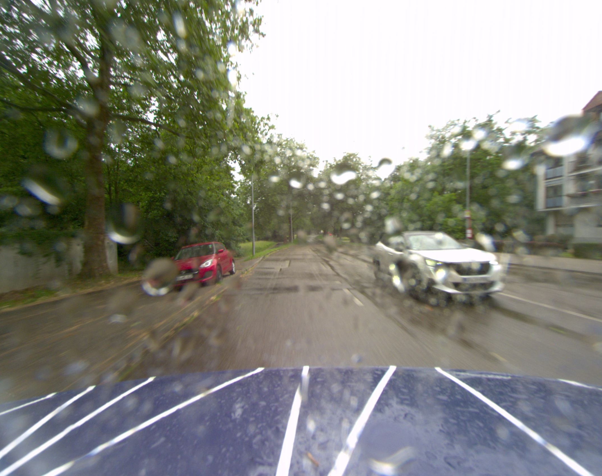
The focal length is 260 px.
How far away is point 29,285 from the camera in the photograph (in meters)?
9.40

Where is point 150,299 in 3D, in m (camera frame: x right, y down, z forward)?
(-4.53, 1.87, 7.89)

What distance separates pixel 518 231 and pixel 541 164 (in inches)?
356

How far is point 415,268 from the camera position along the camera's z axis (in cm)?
563

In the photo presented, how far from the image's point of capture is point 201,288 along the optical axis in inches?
350

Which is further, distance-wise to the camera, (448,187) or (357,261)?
(448,187)

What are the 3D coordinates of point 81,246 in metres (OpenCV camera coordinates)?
(-9.67, 0.35, 11.62)

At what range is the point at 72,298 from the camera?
8.53 metres

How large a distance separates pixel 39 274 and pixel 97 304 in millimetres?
4258

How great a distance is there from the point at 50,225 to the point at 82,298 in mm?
11552

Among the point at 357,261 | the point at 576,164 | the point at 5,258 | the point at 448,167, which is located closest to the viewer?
the point at 5,258

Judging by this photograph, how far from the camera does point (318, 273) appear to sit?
33.8ft

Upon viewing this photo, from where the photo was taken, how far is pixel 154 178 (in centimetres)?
1744

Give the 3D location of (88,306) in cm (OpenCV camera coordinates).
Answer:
(-598, 193, 742)

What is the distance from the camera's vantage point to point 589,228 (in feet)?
67.9

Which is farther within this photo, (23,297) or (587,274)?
(587,274)

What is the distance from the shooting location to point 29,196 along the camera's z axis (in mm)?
15057

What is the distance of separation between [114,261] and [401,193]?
29262mm

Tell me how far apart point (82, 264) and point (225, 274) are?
7.16m

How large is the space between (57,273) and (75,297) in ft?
9.23

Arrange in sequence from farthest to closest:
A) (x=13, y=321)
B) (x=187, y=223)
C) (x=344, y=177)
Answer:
1. (x=344, y=177)
2. (x=187, y=223)
3. (x=13, y=321)

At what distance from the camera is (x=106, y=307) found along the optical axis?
7209 millimetres

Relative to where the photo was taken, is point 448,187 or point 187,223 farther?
point 448,187
